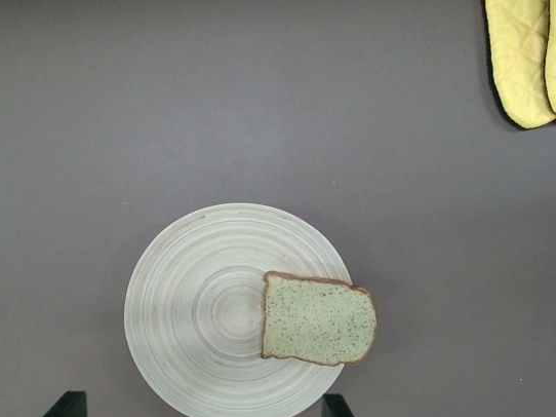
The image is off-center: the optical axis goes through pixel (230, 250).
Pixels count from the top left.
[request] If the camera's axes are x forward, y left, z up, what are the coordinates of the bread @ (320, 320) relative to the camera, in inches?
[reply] [19.8, -4.5, -3.5]
